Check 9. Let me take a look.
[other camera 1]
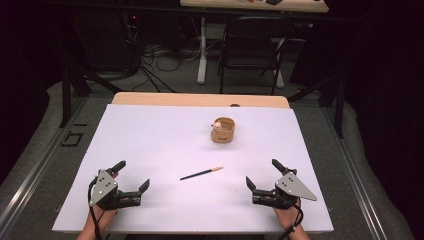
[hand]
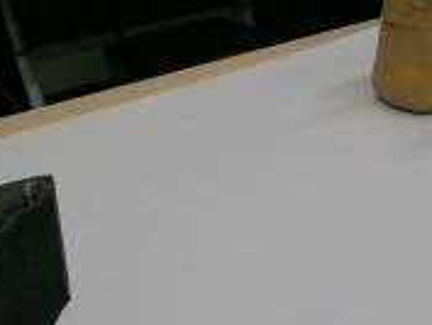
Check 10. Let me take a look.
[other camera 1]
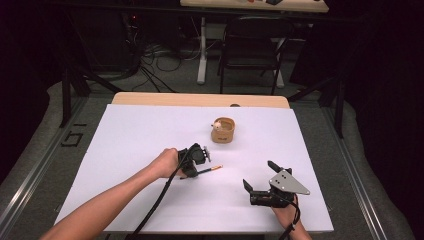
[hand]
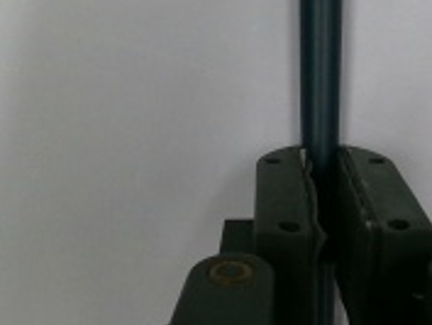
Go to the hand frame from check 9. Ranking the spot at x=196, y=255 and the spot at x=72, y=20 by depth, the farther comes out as the spot at x=72, y=20.
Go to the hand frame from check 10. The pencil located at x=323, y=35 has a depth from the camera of 10.0 cm.
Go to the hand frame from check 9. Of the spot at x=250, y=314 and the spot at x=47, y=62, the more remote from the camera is the spot at x=47, y=62.
